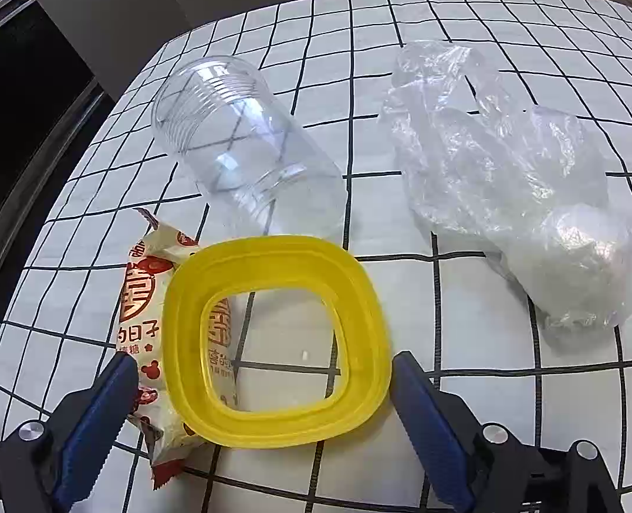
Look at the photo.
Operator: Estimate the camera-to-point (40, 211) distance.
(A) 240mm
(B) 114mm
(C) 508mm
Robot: C
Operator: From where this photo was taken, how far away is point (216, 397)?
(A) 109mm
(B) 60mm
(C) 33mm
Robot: A
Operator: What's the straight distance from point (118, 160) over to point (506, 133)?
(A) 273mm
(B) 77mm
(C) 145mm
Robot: A
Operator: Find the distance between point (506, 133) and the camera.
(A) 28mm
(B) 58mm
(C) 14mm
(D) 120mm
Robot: D
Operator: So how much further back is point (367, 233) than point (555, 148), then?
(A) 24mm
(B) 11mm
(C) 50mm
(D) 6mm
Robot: C
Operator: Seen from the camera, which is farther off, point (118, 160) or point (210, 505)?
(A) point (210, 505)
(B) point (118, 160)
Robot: B
